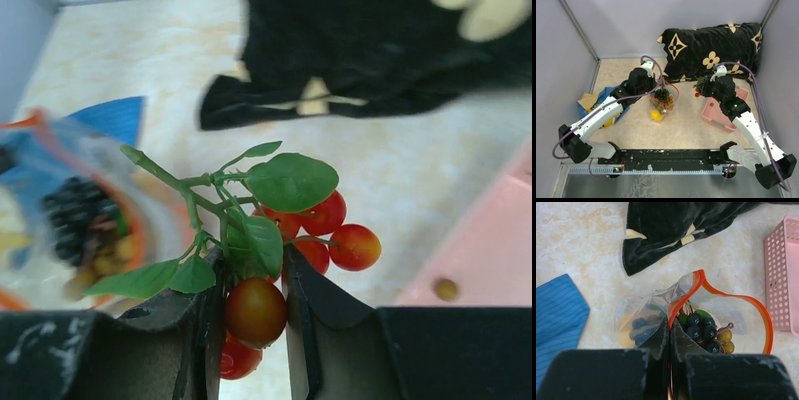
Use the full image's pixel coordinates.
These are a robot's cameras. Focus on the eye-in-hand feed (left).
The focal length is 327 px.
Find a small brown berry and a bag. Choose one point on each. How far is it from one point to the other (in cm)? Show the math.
Small brown berry: at (444, 289), depth ≈ 32.6 cm
Bag: at (84, 216), depth ≈ 26.6 cm
Offset across the image ≈ 33.9 cm
Depth offset = 32.6 − 26.6 = 6.0 cm
Total distance = √(offset across the image² + depth offset²) = √(33.9² + 6.0²) = 34.4 cm
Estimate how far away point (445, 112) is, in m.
0.384
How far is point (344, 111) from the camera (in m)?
0.414
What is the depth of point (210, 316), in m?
0.080
